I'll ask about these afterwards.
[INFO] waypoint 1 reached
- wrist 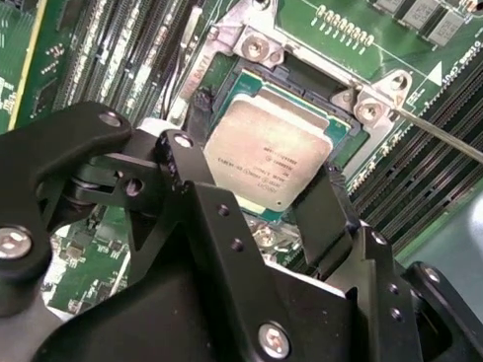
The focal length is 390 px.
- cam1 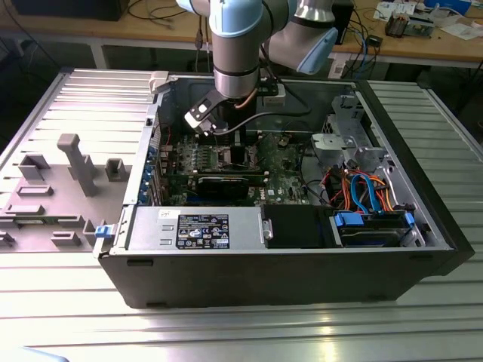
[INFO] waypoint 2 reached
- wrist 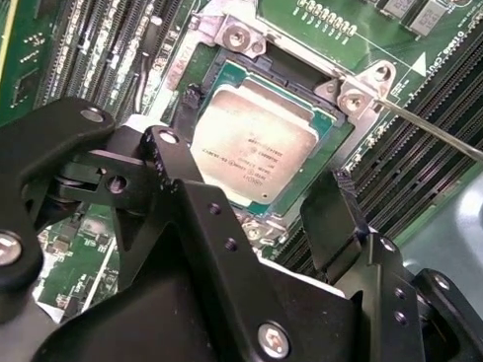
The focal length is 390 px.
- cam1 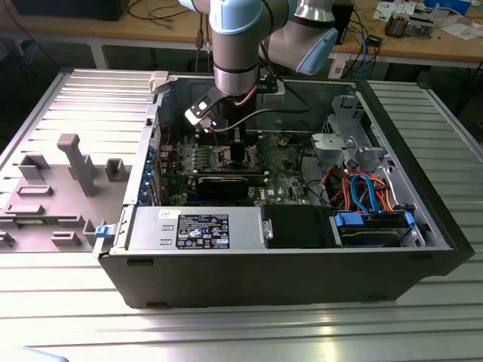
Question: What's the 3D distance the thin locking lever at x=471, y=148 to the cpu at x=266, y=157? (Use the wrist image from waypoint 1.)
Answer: approximately 3.0 in

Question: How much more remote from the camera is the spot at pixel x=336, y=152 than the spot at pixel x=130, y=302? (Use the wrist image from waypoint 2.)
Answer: approximately 3.5 in

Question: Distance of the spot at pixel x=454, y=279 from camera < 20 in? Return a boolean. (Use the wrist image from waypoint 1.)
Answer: true

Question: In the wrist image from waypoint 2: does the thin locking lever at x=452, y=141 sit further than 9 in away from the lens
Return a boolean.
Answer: false

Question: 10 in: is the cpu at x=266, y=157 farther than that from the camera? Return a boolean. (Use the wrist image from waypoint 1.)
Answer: false

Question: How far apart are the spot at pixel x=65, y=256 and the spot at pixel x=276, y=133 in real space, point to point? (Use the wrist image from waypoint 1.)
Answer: approximately 4.8 in

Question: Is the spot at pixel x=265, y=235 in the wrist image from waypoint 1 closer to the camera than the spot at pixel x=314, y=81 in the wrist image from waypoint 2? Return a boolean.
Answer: false

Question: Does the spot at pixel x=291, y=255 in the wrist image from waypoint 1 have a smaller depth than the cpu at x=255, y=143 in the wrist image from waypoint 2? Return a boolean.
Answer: false

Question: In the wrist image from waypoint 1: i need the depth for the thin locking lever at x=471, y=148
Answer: approximately 5.8 in

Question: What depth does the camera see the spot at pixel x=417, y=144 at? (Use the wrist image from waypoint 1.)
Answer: approximately 5.8 in

